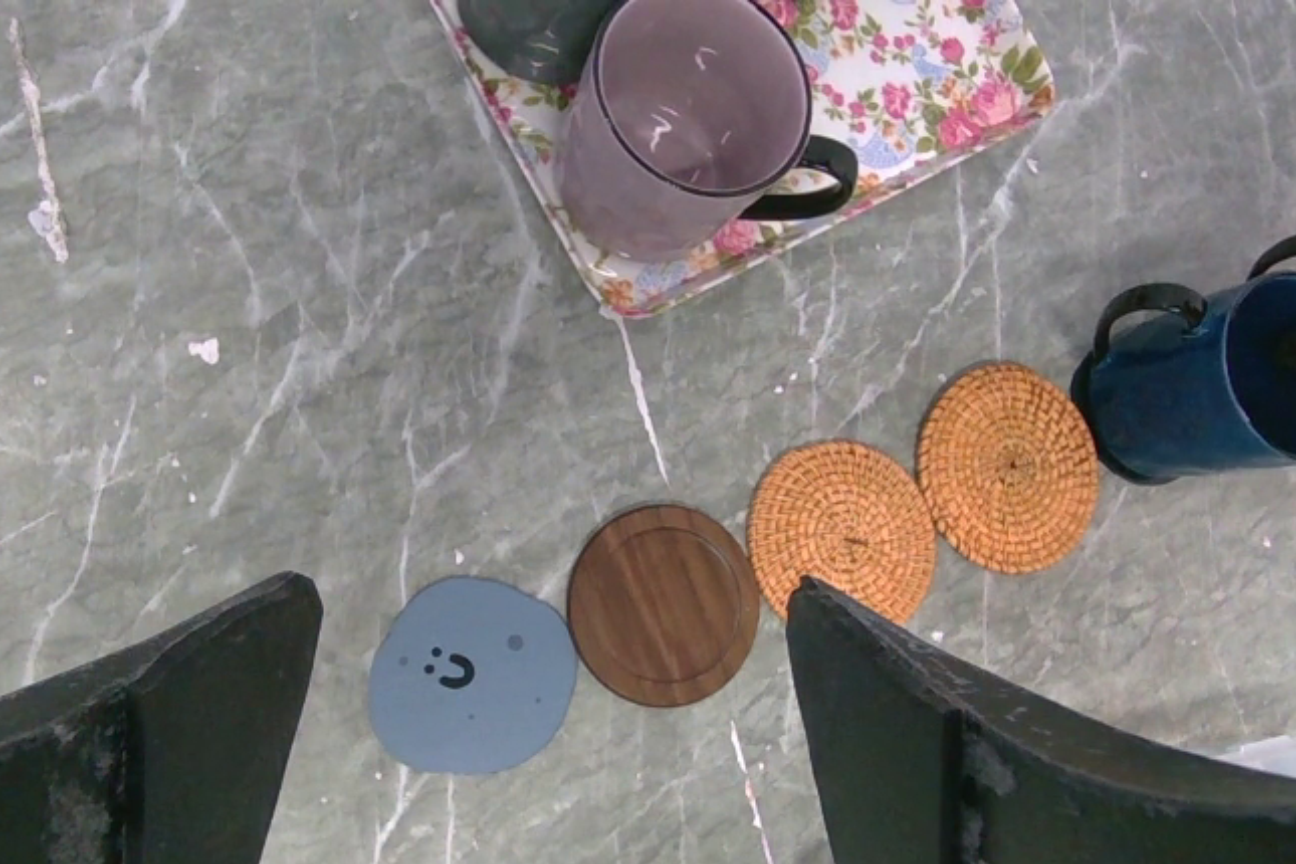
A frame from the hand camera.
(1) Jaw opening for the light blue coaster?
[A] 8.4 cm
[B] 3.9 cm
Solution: A
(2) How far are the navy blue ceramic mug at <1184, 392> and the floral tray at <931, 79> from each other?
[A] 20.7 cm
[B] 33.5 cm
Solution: A
